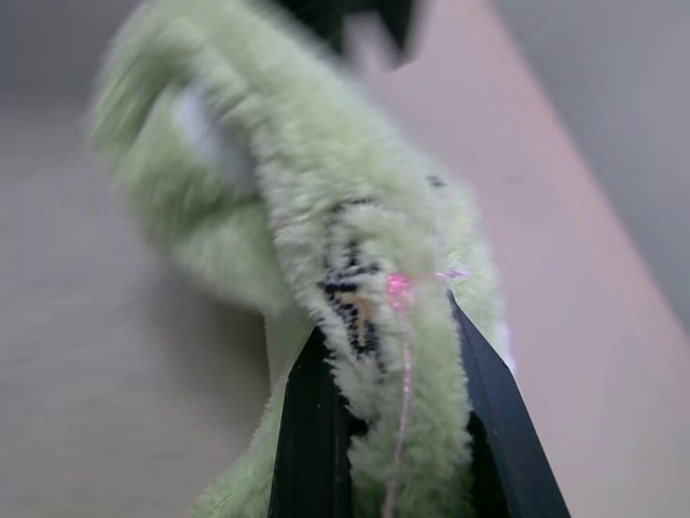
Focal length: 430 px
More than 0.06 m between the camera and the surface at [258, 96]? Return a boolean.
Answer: true
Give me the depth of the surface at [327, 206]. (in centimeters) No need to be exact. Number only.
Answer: 7
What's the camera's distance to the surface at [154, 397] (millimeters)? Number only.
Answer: 124
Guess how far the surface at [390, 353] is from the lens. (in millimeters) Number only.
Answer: 60
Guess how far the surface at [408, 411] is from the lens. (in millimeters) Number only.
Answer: 59
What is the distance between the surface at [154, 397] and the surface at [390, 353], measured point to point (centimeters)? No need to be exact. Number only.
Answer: 9
